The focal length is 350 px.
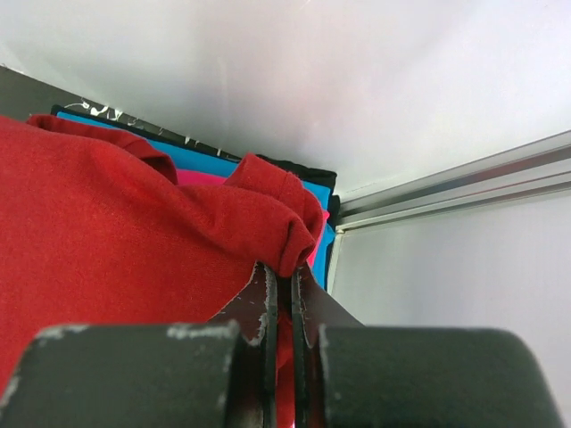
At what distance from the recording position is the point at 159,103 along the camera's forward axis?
297 mm

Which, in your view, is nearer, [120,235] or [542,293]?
[120,235]

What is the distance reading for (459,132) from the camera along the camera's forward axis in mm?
241

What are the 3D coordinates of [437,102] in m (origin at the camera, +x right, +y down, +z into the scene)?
(0.092, -0.072, 0.216)

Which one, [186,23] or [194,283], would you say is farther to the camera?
[186,23]

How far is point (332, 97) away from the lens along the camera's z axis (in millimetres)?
235

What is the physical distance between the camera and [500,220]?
26.2 cm

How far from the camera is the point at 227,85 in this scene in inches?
9.79

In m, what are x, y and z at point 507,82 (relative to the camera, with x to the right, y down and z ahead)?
(0.118, -0.073, 0.187)

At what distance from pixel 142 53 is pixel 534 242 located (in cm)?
29.5

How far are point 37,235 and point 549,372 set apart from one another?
28.2 cm

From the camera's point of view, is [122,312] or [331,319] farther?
[122,312]

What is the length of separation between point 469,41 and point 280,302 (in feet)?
0.517

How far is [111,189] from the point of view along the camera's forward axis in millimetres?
152

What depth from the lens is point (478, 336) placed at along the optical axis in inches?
1.32

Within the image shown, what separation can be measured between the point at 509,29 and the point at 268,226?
0.467 feet

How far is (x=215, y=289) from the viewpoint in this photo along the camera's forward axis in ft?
0.470

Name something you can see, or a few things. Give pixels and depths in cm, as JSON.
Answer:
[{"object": "bright pink t-shirt", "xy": [198, 177], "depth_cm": 26.3}, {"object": "blue t-shirt", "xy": [189, 158], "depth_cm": 28.4}]
